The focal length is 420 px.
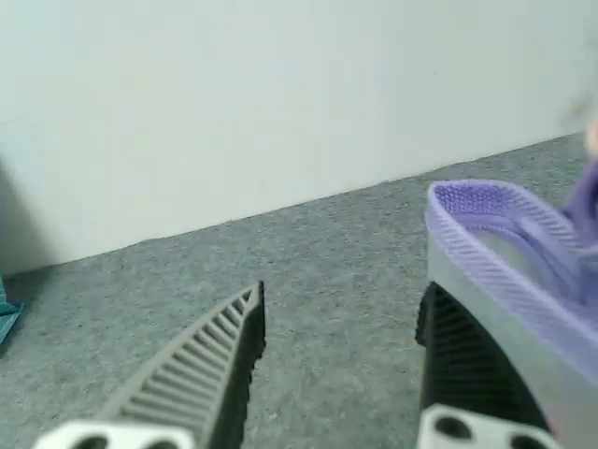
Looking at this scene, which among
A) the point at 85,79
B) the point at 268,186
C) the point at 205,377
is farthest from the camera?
the point at 268,186

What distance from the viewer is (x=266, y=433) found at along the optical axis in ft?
0.985

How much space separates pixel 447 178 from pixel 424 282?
211 mm

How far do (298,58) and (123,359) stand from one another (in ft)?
1.171

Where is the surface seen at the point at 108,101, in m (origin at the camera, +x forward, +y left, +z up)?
(0.448, 0.199, 0.130)

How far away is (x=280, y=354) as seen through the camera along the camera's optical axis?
0.357 m

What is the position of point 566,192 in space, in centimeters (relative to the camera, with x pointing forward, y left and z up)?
(49.6, -31.6, 3.8)

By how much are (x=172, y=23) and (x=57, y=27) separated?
0.352 feet

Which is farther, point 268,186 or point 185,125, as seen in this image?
point 268,186

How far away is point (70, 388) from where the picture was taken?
0.359m

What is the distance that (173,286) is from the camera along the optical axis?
0.455m

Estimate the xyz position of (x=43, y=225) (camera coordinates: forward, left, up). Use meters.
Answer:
(0.497, 0.298, -0.001)

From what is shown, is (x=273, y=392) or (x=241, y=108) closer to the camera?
(x=273, y=392)

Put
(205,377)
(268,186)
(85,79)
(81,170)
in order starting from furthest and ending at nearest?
(268,186)
(81,170)
(85,79)
(205,377)

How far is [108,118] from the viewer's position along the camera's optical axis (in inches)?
17.99

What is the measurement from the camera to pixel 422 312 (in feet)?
0.380

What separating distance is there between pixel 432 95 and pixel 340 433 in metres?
0.416

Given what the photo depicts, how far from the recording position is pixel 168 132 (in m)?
0.479

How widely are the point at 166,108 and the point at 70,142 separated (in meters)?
0.110

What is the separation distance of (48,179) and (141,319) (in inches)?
7.80

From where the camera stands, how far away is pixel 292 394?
12.73 inches

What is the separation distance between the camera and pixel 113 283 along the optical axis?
0.473 meters

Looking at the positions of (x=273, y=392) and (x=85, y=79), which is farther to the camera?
(x=85, y=79)
